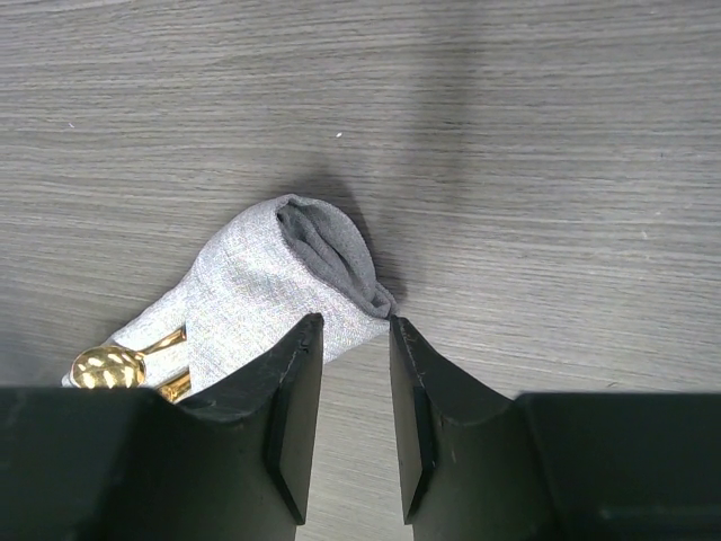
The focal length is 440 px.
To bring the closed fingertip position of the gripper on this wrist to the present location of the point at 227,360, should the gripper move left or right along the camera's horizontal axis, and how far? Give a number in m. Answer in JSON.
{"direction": "left", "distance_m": 0.065}

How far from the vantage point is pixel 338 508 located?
0.299 metres

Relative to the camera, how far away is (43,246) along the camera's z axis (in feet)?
0.928

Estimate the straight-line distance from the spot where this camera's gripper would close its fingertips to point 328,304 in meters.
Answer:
0.043

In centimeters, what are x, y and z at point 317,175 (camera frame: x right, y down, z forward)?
(-2.0, -4.3, 20.0)

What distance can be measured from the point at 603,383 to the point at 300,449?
0.161m

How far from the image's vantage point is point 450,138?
175 mm

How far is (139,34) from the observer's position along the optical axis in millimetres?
199

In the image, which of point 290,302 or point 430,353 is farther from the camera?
point 290,302

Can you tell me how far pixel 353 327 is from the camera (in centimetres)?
19.3

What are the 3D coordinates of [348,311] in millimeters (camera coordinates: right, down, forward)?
(-6, 18, 189)

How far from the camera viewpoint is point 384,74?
0.567 ft

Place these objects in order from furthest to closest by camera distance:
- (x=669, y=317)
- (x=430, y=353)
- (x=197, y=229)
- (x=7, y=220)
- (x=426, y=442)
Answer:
(x=7, y=220), (x=197, y=229), (x=669, y=317), (x=430, y=353), (x=426, y=442)

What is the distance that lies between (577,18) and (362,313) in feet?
0.434

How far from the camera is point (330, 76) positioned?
0.590ft

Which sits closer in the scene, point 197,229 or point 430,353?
point 430,353

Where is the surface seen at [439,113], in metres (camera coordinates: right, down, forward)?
(0.030, -0.061, 0.172)

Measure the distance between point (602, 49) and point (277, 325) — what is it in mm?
166

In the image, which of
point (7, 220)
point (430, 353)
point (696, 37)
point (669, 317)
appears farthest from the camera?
point (7, 220)

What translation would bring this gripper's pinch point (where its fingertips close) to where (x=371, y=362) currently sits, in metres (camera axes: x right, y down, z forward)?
(0.008, 0.031, 0.087)

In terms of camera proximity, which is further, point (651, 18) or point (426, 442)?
point (651, 18)

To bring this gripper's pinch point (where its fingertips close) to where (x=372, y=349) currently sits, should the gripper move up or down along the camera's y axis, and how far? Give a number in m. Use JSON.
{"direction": "down", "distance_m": 0.024}

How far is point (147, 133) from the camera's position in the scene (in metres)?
0.220

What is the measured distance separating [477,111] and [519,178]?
0.102 ft

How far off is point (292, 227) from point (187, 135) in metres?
0.075

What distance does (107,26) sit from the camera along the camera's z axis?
7.96 inches

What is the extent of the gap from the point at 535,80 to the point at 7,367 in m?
0.439
